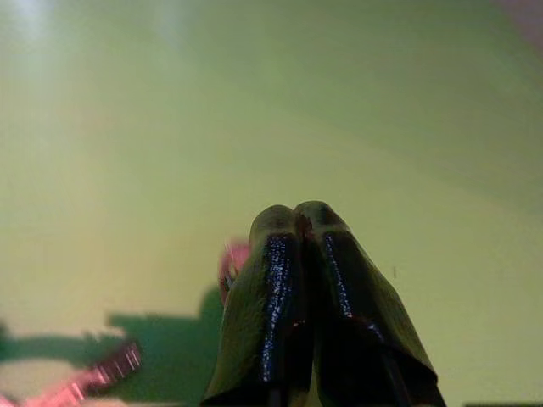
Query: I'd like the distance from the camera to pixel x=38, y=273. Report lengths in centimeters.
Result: About 9.6 cm
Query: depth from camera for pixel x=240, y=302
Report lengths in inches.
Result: About 2.4 in
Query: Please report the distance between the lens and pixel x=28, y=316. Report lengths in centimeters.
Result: About 9.0 cm
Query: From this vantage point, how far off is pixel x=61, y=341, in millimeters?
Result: About 89 mm
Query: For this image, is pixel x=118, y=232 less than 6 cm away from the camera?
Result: Nope
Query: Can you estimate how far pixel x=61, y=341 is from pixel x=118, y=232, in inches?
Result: About 1.3 in
